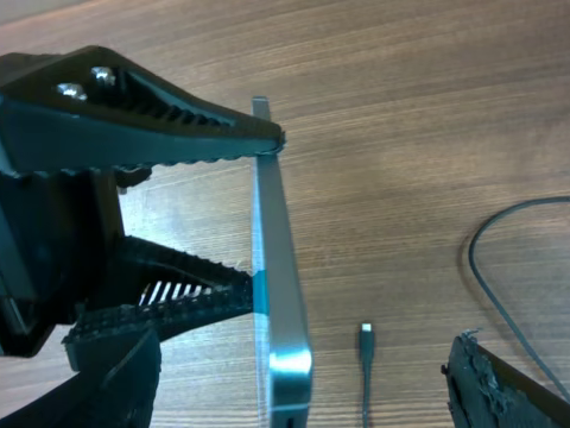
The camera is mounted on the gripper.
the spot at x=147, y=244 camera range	20 cm
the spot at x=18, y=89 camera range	10 cm
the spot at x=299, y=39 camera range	43 cm
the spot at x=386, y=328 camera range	33 cm
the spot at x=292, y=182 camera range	39 cm
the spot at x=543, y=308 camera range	31 cm
